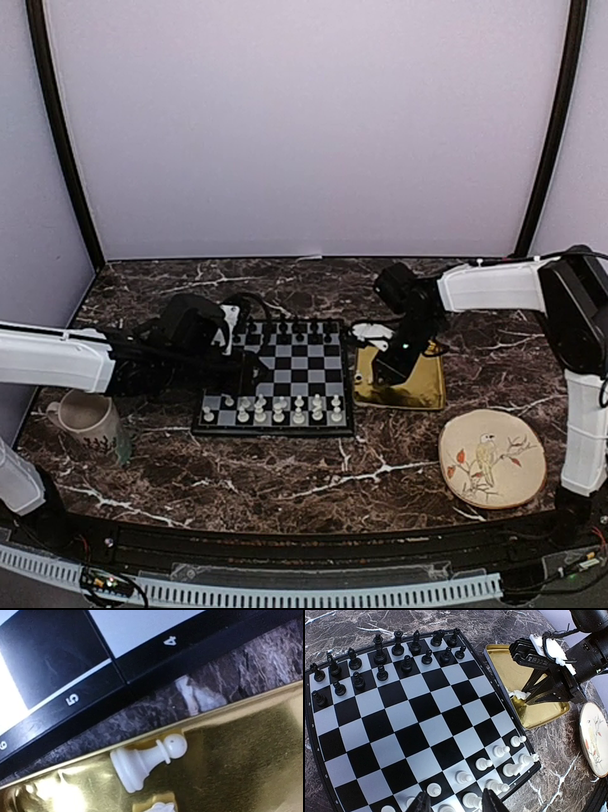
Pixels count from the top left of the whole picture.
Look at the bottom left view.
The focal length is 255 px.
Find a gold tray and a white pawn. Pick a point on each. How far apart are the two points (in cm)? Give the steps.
Gold tray: at (283, 794), depth ≈ 8.4 cm
White pawn: at (145, 761), depth ≈ 8.0 cm
Gap across the image ≈ 5.4 cm
Depth gap = 8.4 - 8.0 = 0.4 cm
Distance = √(gap across the image² + depth gap²) = √(5.4² + 0.4²) = 5.4 cm
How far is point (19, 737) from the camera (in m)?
0.078
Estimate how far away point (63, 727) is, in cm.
7.6
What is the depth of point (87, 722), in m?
0.076
